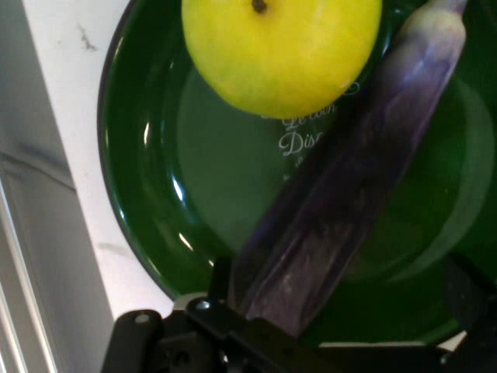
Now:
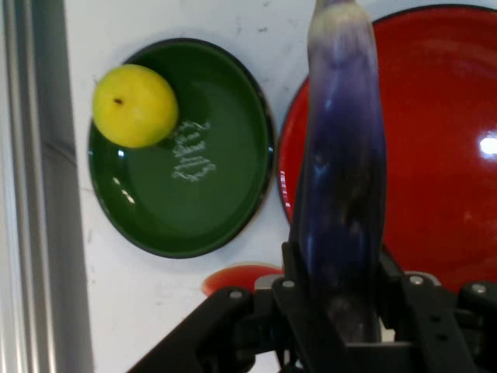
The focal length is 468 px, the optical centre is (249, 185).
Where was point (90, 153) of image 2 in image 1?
[110, 183]
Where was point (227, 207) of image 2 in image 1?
[418, 255]
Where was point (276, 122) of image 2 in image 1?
out of view
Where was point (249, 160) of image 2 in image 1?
[465, 156]
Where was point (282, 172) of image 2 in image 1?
out of view
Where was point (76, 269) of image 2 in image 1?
[88, 332]
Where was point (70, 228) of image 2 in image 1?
[68, 274]
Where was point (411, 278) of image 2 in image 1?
on the gripper
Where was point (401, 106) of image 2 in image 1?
out of view
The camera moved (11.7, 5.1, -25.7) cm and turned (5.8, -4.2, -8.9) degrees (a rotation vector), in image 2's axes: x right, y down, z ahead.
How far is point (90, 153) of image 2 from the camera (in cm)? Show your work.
In image 1: (110, 183)
Lens distortion: small
Corrected for the turn = (110, 183) rotated by (-5.8, 4.2, 8.9) degrees = (145, 211)
Disparity in y = 211 - 153 = 58 px
Pixels from centre = 211 - 185 = 26 px
Depth = (focal length * move down - pixels from centre * move ahead) / disparity = (468 * 5.1 - 26 * (-25.7)) / 58 = (2386.8 - (-668.2)) / 58 = 3055 / 58 = 52.7 cm
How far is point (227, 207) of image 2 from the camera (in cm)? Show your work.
In image 1: (418, 255)
Lens distortion: small
Corrected for the turn = (418, 255) rotated by (-5.8, 4.2, 8.9) degrees = (445, 337)
Disparity in x = 445 - 227 = 218 px
Pixels from centre = 445 - 249 = 196 px
Depth = (focal length * move right - pixels from centre * move ahead) / disparity = (468 * 11.7 - 196 * (-25.7)) / 218 = (5475.6 - (-5037.2)) / 218 = 10512.8 / 218 = 48.2 cm
